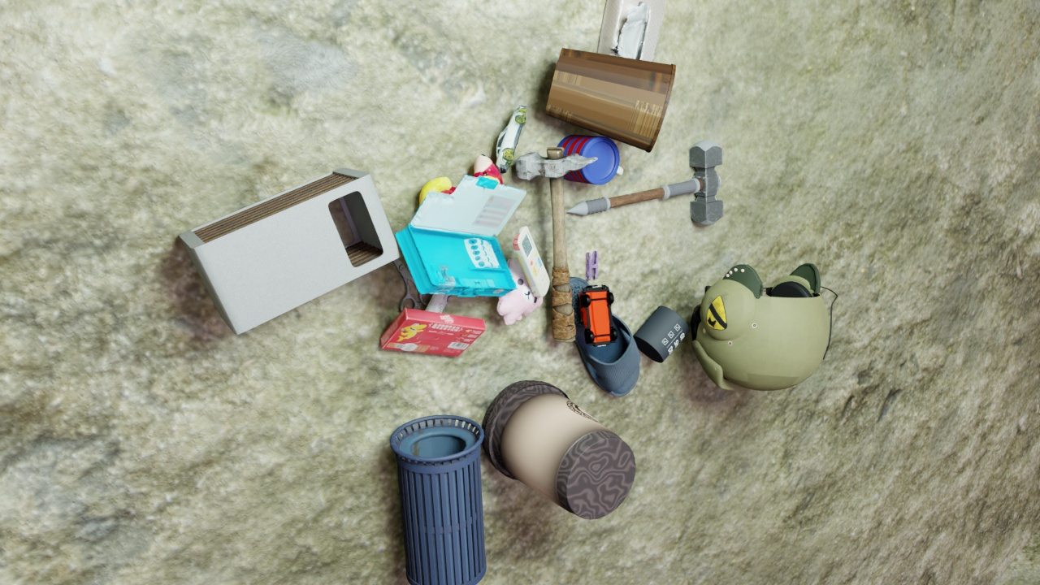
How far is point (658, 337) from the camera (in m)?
1.331
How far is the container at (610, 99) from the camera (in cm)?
111.7
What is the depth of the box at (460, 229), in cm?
104.9
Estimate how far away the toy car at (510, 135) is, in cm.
112.3
